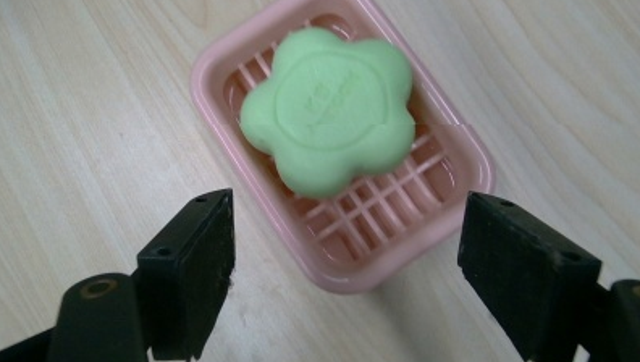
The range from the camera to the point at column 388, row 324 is 16.3cm.
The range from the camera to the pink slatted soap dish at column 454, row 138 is 14.1cm.
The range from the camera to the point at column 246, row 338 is 16.5cm.
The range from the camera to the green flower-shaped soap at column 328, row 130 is 12.0cm.
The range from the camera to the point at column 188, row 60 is 18.1cm.
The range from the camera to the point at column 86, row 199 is 17.6cm.
